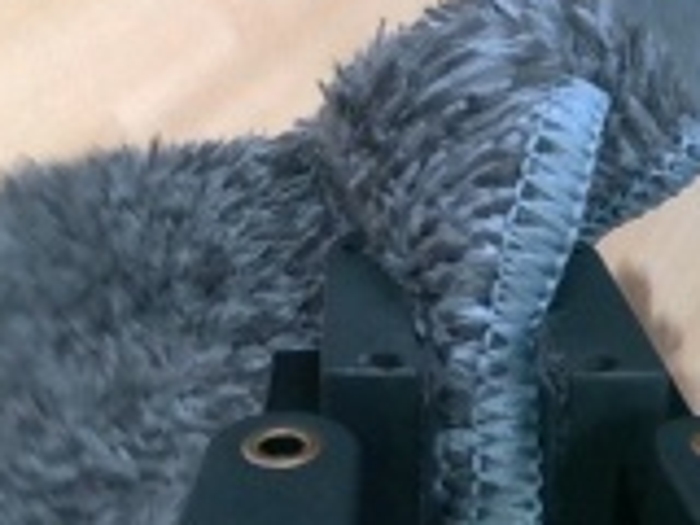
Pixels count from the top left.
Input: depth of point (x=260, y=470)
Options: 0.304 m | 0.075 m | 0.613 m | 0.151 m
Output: 0.075 m
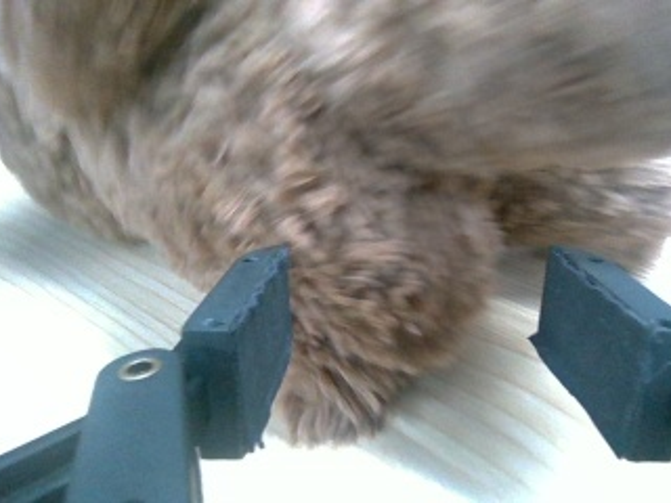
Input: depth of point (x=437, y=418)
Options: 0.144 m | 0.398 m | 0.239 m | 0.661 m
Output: 0.144 m
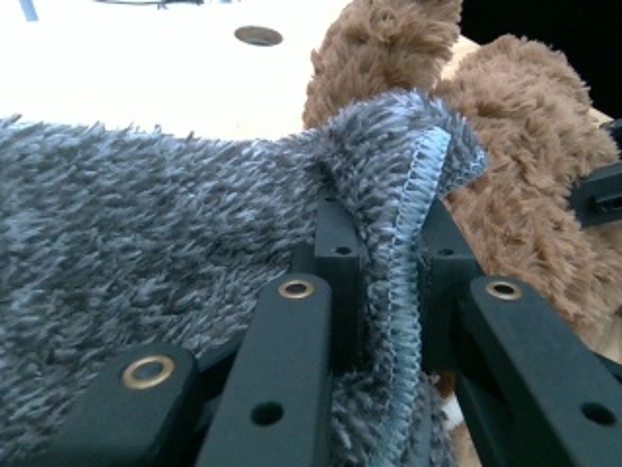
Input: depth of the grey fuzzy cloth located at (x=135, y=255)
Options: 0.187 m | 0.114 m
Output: 0.114 m
